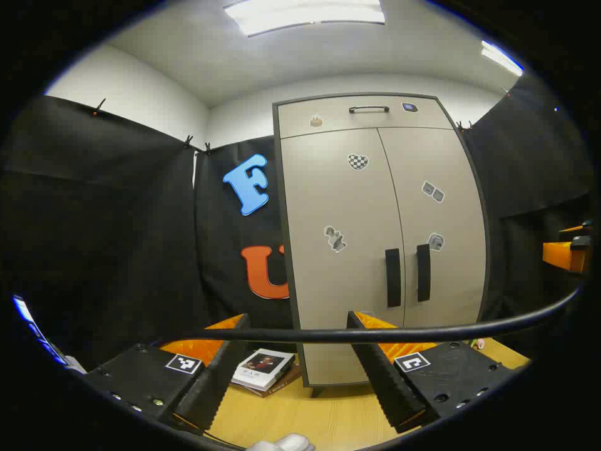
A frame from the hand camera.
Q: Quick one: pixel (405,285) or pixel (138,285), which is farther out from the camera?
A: Pixel (138,285).
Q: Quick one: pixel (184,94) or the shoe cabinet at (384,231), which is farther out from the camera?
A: Pixel (184,94).
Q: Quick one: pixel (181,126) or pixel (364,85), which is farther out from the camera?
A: Pixel (364,85).
